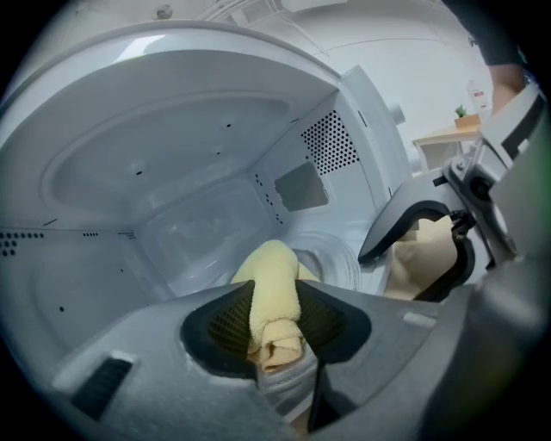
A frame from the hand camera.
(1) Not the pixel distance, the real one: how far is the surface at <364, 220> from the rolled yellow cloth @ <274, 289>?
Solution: roughly 144 millimeters
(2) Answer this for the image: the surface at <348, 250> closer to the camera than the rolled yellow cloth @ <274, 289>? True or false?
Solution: false
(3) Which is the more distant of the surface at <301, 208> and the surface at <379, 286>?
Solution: That would be the surface at <301, 208>.
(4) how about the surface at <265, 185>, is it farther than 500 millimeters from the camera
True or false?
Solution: false
